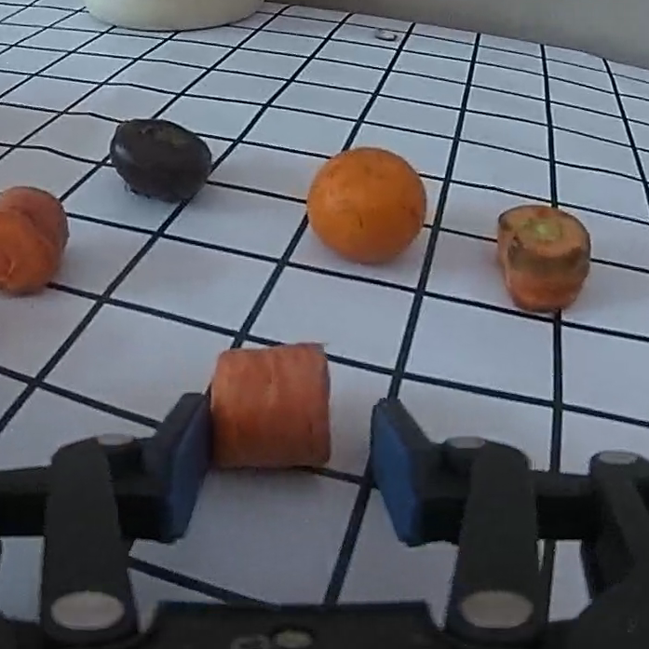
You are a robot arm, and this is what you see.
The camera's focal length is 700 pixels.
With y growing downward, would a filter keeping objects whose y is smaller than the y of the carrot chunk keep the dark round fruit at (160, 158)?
Yes.
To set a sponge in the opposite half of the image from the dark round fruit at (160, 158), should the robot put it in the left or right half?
Right.
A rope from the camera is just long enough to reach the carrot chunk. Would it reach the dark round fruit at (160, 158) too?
No.
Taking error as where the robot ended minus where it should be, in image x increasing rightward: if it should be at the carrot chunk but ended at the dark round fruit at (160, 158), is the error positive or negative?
Negative.
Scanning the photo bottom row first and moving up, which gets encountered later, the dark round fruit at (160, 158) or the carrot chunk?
The dark round fruit.
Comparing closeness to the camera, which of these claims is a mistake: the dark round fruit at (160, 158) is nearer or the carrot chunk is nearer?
The dark round fruit is nearer.
